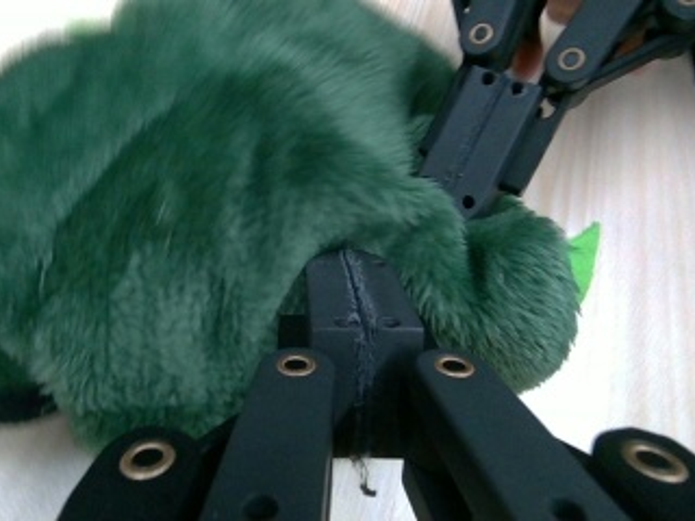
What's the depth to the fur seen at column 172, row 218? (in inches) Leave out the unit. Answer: 4.0
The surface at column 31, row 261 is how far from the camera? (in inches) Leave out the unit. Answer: 3.8
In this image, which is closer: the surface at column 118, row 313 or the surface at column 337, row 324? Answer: surface at column 337, row 324
